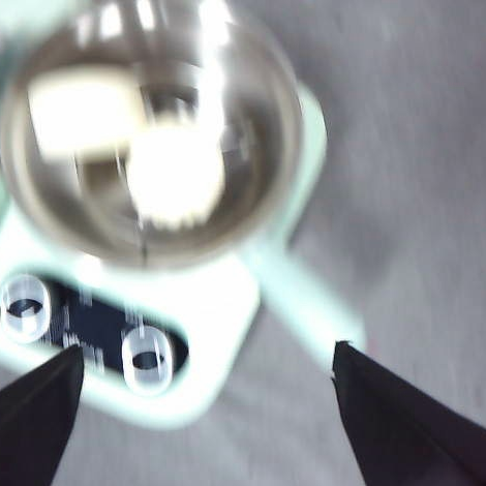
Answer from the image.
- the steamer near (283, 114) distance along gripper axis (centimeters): 14.2
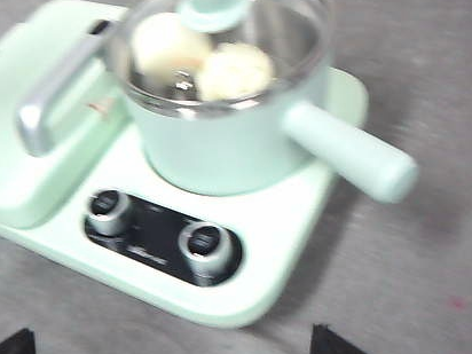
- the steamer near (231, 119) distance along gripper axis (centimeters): 22.5
